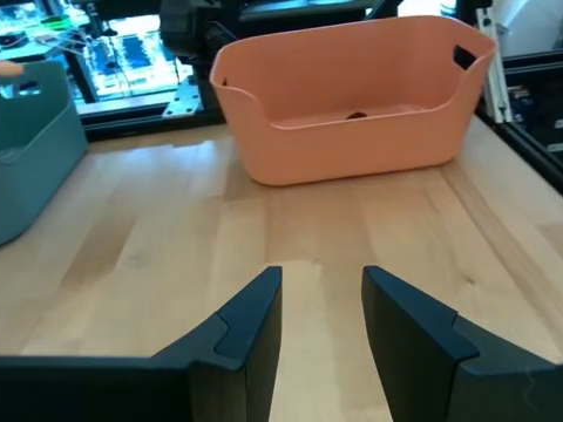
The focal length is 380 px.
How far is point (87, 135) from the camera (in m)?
0.57
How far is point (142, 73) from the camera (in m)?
2.27
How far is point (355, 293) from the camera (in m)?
0.29
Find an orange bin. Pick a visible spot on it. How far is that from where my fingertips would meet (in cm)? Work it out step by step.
Where the fingertips would meet: at (321, 281), depth ≈ 11.0 cm
Orange bin: at (348, 97), depth ≈ 51.6 cm
Forward = object depth − fingertip depth = 51.6 − 11.0 = 40.6 cm
Right of the fingertips ≈ 7.5 cm
Down from the fingertips ≈ -17.9 cm
Distance = √(forward² + right² + down²) = √(40.6² + 7.5² + (-17.9)²) = 45.0 cm
